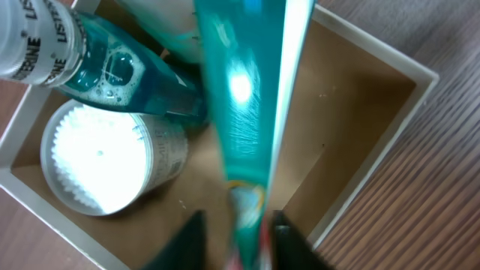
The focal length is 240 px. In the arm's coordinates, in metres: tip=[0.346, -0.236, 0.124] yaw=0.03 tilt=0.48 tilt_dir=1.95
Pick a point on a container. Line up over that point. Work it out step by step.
Container: at (142, 160)
Going straight down, the gripper lands at: (264, 170)
Gap right in the image ≈ -0.074 m
Gap up in the image ≈ 0.016 m
Image right, in the arm's axes = (cos(yaw), sin(yaw)) = (cos(0.03), sin(0.03)) = (1.000, 0.030)
Image up, in the arm's axes = (-sin(yaw), cos(yaw)) = (-0.030, 1.000)
Move = gap right × image right + gap up × image up = -0.074 × (1.000, 0.030) + 0.016 × (-0.030, 1.000) = (-0.074, 0.014) m
Goal = tip + move = (0.346, -0.236) + (-0.074, 0.014) = (0.272, -0.222) m
Distance to move = √((-0.074)² + 0.014²) = 0.075 m
Lined up before the move (within 0.02 m)? 0.075 ≥ 0.02, so no
